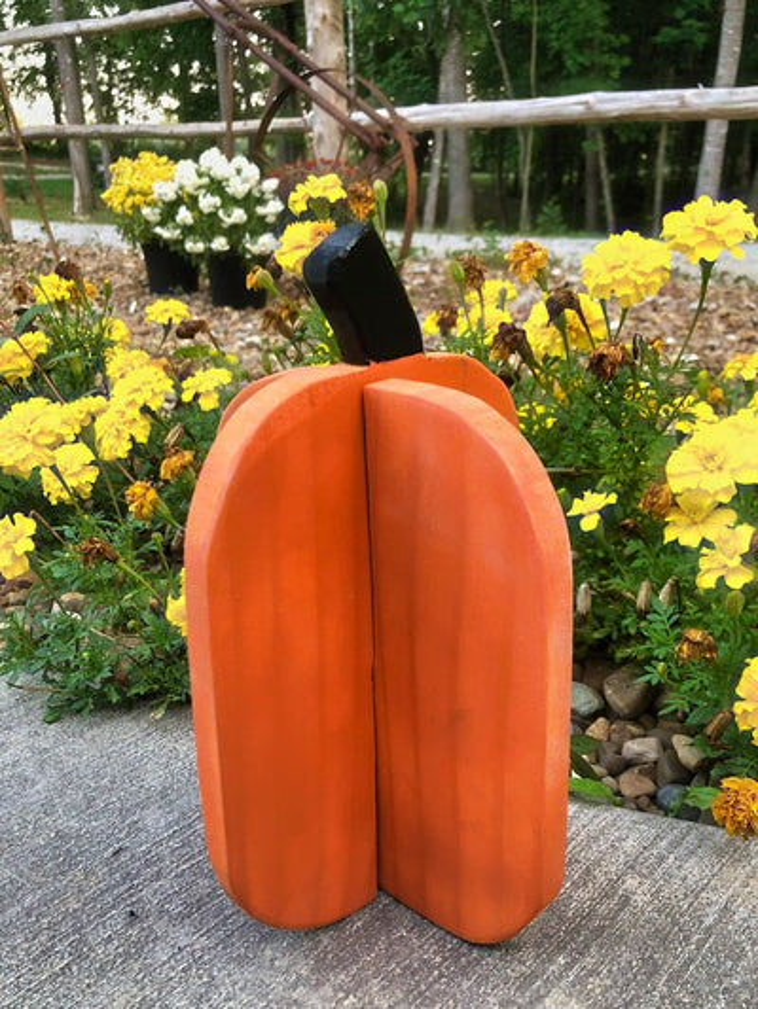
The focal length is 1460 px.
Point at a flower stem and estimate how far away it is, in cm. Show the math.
Position in the image: (698, 311)
Edges: (673, 373), (709, 260)
Span in the image = √((709 − 673)² + (373 − 260)²) = 119 px
Physical span ≈ 7.1 cm
Distance = focal length × physical span ÷ span in the image = 1460 × 7.1 ÷ 119 = 87.1 cm
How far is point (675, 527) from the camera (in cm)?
81.4
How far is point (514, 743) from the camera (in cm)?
70.1
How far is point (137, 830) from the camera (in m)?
0.788
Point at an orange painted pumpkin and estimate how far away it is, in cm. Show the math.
Position in the image: (379, 650)
Edges: (362, 371), (402, 900)
Span in the image = √((402 − 362)² + (900 − 371)²) = 531 px
Physical span ≈ 25.8 cm
Distance = focal length × physical span ÷ span in the image = 1460 × 25.8 ÷ 531 = 70.9 cm
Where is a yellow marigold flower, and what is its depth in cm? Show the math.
Position in the image: (626, 267)
Edges: (582, 277), (669, 260)
Span in the image = √((669 − 582)² + (277 − 260)²) = 89 px
Physical span ≈ 5.3 cm
Distance = focal length × physical span ÷ span in the image = 1460 × 5.3 ÷ 89 = 86.9 cm
